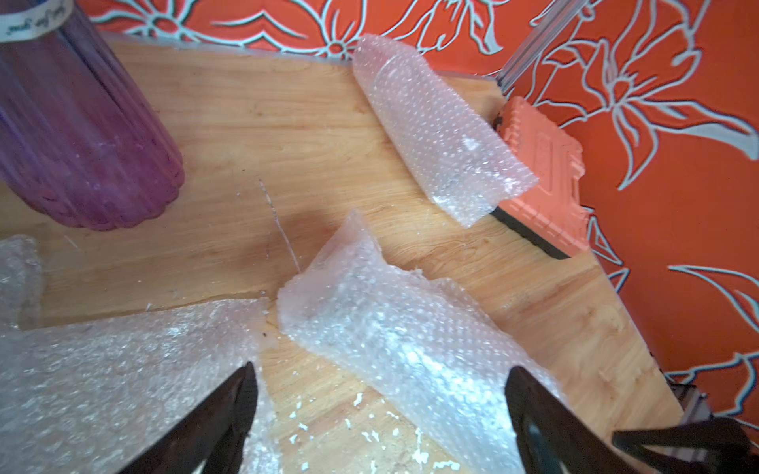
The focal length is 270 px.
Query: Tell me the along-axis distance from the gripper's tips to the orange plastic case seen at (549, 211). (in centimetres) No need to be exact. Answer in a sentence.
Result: The forward offset of the orange plastic case seen at (549, 211) from the gripper's fingertips along the tool axis is 33 cm.
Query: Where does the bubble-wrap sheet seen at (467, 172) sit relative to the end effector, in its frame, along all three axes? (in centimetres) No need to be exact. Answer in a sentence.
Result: The fingertips will meet the bubble-wrap sheet seen at (467, 172) after a gripper-frame move of 10 cm right, 0 cm up and 26 cm forward.
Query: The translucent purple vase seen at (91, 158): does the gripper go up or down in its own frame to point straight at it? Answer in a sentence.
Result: In gripper coordinates, pointing straight at the translucent purple vase seen at (91, 158) requires the gripper to move up.
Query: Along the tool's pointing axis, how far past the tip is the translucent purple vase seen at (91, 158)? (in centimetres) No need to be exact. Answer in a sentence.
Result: In the pointing direction, the distance still to close between the jaws and the translucent purple vase seen at (91, 158) is 11 cm.
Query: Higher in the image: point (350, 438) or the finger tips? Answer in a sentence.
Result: The finger tips are higher in the image.
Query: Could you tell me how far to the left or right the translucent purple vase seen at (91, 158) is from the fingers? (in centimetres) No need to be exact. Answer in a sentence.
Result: In the left-right direction, the translucent purple vase seen at (91, 158) is displaced from the claw by 19 cm left.
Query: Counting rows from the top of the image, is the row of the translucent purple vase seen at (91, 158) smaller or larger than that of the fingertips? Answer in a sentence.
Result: The row number is smaller for the translucent purple vase seen at (91, 158).
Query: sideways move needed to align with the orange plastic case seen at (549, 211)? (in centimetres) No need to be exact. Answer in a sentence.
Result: Lining my fingers up with the orange plastic case seen at (549, 211) takes a sideways move of 26 cm right.
